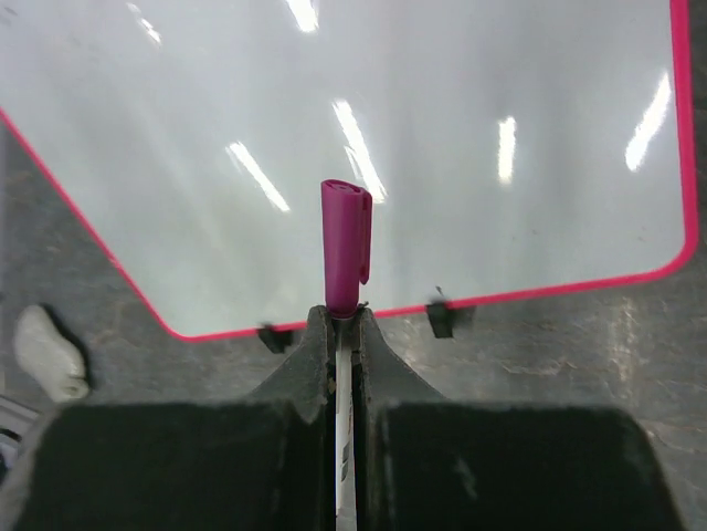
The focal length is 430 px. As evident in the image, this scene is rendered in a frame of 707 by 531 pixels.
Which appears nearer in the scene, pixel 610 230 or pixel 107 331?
pixel 610 230

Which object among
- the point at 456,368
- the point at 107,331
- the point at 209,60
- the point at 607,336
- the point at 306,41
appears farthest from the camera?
the point at 107,331

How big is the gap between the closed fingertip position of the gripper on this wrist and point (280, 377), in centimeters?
6.1

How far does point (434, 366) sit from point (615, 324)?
12.6 centimetres

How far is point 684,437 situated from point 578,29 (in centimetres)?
24.3

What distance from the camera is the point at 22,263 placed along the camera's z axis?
0.598 m

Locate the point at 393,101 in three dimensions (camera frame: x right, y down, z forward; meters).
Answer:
(0.022, -0.088, 0.230)

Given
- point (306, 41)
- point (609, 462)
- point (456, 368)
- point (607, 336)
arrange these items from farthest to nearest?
1. point (456, 368)
2. point (607, 336)
3. point (306, 41)
4. point (609, 462)

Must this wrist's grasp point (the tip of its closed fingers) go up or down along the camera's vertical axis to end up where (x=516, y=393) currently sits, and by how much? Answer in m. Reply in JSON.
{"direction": "down", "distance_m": 0.071}

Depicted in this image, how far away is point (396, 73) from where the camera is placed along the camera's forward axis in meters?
0.221

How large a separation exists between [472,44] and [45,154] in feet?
1.061

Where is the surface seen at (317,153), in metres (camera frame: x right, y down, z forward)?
(-0.021, -0.068, 0.261)

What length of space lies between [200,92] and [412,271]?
174 millimetres

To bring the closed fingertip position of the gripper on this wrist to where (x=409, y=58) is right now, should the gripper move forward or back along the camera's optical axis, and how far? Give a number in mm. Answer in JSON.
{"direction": "forward", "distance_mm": 66}

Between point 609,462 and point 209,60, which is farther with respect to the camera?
point 209,60

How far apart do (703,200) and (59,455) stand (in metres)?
0.324

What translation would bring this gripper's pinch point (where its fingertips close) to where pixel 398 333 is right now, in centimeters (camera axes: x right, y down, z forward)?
(3.9, 3.5, 19.4)

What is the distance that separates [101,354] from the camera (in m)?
0.520

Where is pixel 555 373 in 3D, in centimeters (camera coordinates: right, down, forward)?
(13.8, 7.3, 29.2)

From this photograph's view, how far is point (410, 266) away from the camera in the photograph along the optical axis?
28.7cm

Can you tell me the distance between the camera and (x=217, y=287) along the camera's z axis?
359 millimetres

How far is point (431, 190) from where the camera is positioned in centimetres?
25.2

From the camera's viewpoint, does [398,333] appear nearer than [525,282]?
No

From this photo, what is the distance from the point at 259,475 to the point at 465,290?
0.265 m

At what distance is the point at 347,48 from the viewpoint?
0.727 feet

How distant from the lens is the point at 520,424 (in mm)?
34

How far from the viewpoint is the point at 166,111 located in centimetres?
27.7
